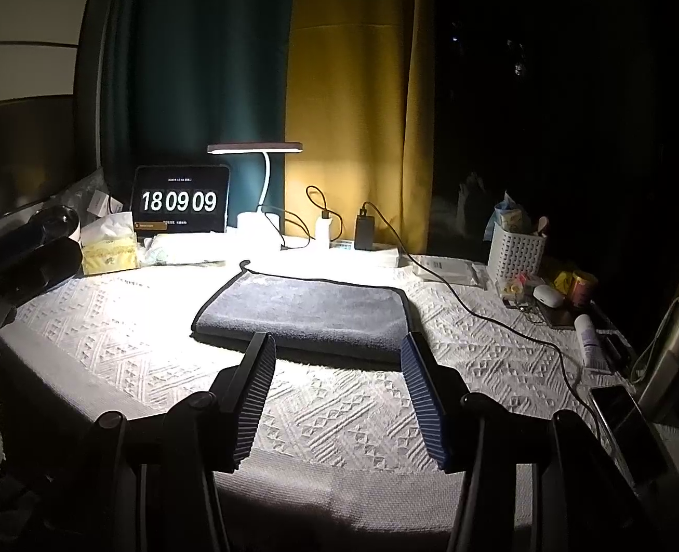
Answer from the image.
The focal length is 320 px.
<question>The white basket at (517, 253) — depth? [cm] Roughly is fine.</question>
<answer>57 centimetres.</answer>
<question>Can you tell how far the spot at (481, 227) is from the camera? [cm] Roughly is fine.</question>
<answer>67 centimetres.</answer>
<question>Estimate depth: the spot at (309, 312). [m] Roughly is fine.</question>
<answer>0.47 metres.</answer>
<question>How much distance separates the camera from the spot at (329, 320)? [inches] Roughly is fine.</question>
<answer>18 inches.</answer>
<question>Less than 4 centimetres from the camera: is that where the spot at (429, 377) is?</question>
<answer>No.</answer>
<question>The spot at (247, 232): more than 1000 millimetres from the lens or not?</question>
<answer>No.</answer>
